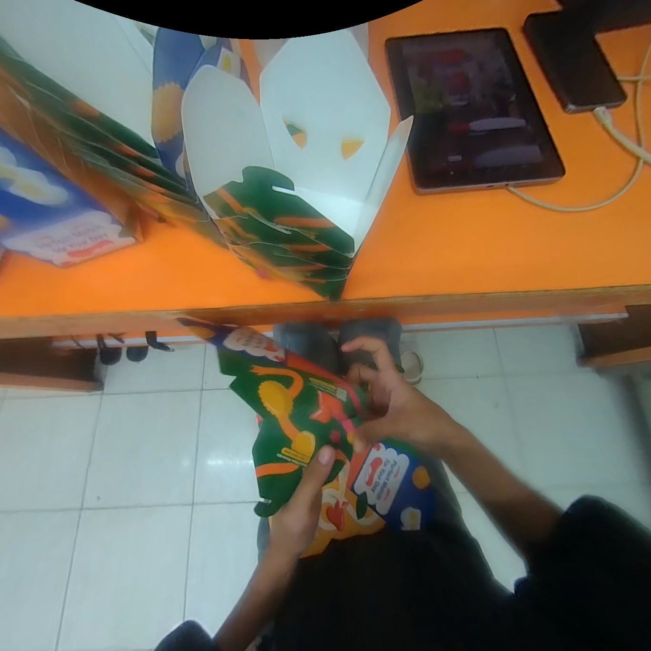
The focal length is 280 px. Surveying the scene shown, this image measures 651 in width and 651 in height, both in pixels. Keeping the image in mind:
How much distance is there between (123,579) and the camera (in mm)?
907

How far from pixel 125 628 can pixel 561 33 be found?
1726mm

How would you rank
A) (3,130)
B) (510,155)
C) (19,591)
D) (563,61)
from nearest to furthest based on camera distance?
(3,130) < (510,155) < (563,61) < (19,591)

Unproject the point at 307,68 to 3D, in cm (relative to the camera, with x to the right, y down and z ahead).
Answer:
(-1.2, -17.2, 18.7)

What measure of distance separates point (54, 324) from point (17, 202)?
14.9 centimetres

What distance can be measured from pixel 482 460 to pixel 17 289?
1.699 feet

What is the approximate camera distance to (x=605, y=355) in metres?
1.004

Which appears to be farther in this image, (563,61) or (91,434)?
(91,434)

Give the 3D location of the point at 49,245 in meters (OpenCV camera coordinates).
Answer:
(-0.257, -0.074, 0.259)

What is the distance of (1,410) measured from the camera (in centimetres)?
106.5

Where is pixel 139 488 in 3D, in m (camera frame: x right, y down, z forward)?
(-0.667, 0.585, 0.999)

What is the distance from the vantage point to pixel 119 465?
1.016 meters

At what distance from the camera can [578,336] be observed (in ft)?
3.494

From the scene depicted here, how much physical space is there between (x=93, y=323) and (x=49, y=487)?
1.124m

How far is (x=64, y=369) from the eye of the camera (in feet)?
3.242

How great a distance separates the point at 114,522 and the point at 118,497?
77 millimetres

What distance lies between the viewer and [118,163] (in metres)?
0.175

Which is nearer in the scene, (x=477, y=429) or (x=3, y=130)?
(x=3, y=130)

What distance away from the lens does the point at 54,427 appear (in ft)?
3.440

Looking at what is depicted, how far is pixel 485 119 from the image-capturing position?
0.324 meters

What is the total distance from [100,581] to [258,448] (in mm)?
1221

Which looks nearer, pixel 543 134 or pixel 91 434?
pixel 543 134

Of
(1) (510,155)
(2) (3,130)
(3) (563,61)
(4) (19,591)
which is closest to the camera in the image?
(2) (3,130)
